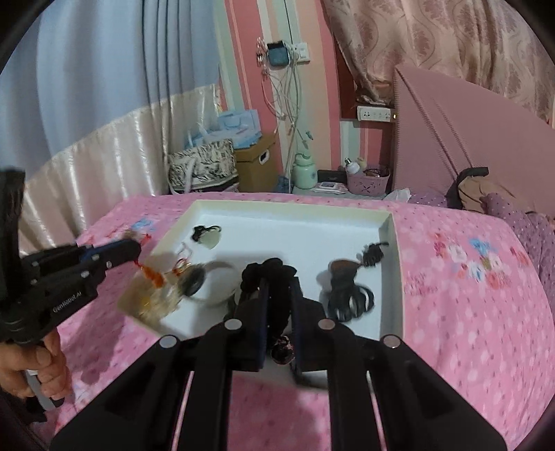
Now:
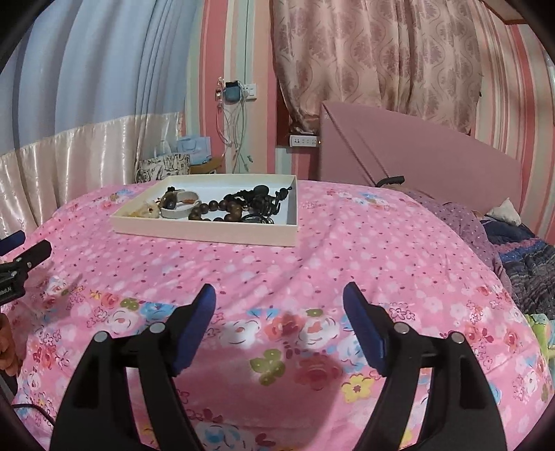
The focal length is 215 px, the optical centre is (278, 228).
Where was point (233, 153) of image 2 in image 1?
[288, 128]
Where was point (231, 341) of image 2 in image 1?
out of view
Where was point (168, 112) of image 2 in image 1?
[202, 85]
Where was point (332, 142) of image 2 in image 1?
[410, 118]
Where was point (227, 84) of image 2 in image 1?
[270, 45]
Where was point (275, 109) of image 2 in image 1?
[336, 74]
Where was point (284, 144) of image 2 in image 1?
[351, 117]
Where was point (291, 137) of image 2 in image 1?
[360, 109]
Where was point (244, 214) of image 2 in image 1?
hidden
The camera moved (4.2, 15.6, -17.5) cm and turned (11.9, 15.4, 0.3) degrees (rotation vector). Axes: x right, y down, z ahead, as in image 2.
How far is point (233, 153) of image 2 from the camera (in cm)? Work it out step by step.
In image 1: (288, 128)
Lens distortion: too large to triangulate
Depth by eye ≈ 113.2 cm
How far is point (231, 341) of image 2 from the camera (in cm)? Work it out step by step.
In image 1: out of view, so can't triangulate
Depth by eye ≈ 15.8 cm
